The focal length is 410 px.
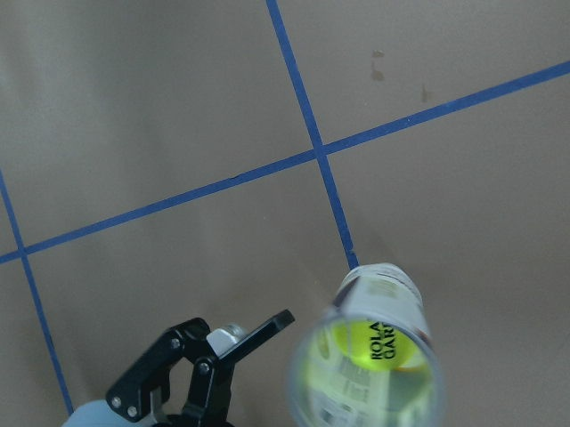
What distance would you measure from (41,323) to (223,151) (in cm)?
33.2

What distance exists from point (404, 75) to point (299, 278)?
0.732ft

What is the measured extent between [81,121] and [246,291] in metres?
0.277

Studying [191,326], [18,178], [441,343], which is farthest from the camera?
[18,178]

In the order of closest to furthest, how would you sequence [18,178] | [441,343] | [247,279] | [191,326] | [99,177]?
[191,326]
[441,343]
[247,279]
[99,177]
[18,178]

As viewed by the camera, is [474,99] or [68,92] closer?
[474,99]

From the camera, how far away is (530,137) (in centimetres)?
35.8

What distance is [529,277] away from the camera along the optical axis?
36.7cm

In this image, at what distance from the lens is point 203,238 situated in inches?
17.76

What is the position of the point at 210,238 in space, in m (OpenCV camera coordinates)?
(-0.081, 0.029, 0.449)

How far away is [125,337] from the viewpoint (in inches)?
19.31

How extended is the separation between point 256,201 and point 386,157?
5.47 inches

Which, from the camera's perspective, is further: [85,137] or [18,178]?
[18,178]

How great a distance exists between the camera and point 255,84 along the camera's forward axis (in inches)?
16.54

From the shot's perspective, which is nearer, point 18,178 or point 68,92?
point 68,92

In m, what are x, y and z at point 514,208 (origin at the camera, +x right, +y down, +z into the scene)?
(0.204, -0.003, 0.366)

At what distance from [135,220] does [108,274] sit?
78 millimetres

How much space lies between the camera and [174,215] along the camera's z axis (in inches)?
18.03

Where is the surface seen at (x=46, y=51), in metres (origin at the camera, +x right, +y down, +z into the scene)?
(-0.282, -0.191, 0.484)

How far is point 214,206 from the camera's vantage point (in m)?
0.444

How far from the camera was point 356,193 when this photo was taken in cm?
40.2

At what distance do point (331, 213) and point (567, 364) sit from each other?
25.0cm

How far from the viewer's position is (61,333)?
1.694 ft
